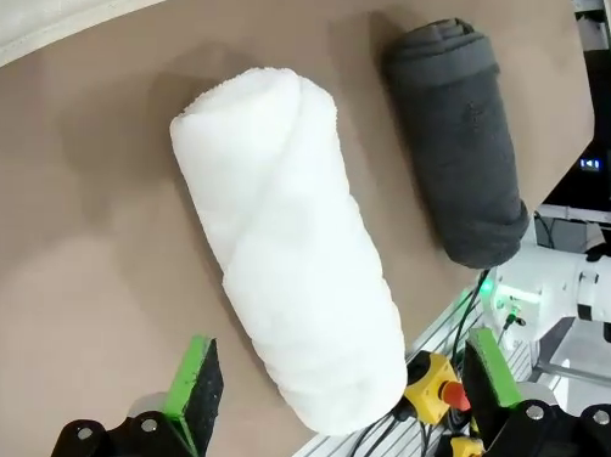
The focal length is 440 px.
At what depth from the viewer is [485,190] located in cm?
31.1

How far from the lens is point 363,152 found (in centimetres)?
31.8

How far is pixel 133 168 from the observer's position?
0.221 metres

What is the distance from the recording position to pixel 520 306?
27.09 inches

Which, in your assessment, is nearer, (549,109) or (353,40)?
(353,40)

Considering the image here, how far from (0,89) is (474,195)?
12.35 inches

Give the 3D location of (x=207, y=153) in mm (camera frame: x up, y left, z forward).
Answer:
(33, 44, 194)

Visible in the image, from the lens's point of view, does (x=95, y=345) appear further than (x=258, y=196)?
Yes

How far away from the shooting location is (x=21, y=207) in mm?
187

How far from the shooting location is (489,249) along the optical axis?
1.102 feet

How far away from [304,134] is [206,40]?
0.320 ft

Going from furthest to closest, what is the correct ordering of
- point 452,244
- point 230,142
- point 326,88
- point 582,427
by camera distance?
point 452,244, point 326,88, point 230,142, point 582,427

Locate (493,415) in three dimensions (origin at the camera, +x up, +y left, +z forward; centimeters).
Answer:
(-5.0, -4.9, 10.3)

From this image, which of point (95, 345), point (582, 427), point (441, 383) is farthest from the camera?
point (441, 383)

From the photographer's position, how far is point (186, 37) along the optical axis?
228mm

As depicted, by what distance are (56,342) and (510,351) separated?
2.593 ft

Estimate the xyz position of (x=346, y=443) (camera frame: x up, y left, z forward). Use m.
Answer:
(-0.289, -0.051, 0.544)

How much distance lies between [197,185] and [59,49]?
0.339ft

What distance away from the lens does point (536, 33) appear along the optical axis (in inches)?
19.24

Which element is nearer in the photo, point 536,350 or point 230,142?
point 230,142

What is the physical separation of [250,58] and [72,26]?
0.362 ft

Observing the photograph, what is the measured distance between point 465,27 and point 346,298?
219mm

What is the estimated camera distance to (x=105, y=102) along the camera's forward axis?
207mm
